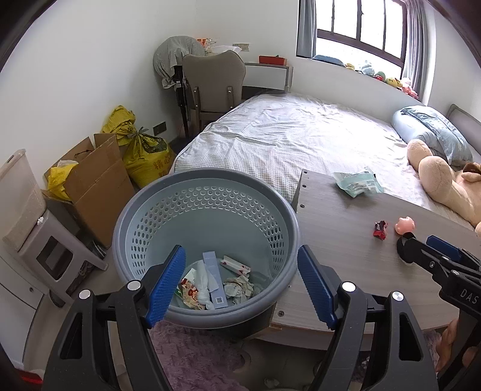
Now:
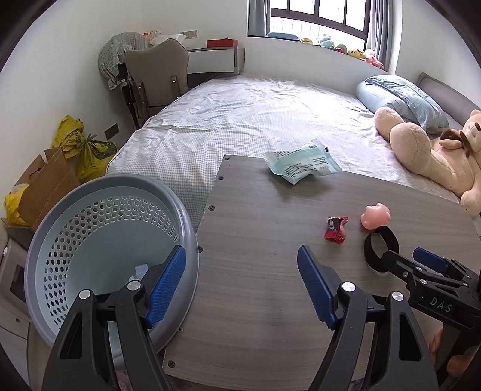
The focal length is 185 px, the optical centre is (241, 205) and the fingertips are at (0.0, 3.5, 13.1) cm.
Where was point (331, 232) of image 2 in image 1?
[377, 231]
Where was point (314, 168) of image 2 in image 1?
[367, 188]
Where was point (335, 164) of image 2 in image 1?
[379, 187]
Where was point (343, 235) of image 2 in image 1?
[385, 234]
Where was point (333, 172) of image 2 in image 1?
[378, 192]
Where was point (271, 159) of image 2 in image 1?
[338, 177]
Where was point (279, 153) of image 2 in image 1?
[344, 174]
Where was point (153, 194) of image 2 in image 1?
[255, 189]
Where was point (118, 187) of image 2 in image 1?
[216, 179]
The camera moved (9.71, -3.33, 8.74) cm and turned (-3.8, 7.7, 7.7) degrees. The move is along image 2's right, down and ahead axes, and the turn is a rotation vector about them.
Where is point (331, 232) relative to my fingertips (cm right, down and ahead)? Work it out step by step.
Match in image 1: (377, 231)
Lens distortion: large, but it has little effect on this depth
Corrected for the turn = (377, 231) rotated by (3.8, -7.7, -7.7) degrees = (343, 202)
Shift in y = 202 − 232 = -30 px
Pixels from centre = 202 − 205 = -3 px
Depth = (focal length × move down − pixels from centre × move ahead) ÷ shift = (185 × (-3.33) − (-3) × 8.74) ÷ (-30) = (-616.05 − (-26.22)) ÷ (-30) = -589.83 ÷ (-30) = 19.7 cm
Right of the camera ≈ 10.5 cm
Down from the camera ≈ 3.2 cm
Offset = (right, down, depth) − fingertips = (10.5, 3.2, 19.7) − (0.0, 3.5, 13.1) = (10.5, -0.3, 6.6) cm
Between the fingers? no
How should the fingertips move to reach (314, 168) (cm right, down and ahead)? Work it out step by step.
Match in image 1: (367, 188)
Lens distortion: too large to triangulate
Depth by eye ≈ 25.0 cm
Right of the camera ≈ 10.5 cm
Down from the camera ≈ -5.3 cm
Offset = (right, down, depth) − fingertips = (10.5, -5.3, 25.0) − (0.0, 3.5, 13.1) = (10.5, -8.8, 11.9) cm
Between the fingers? no
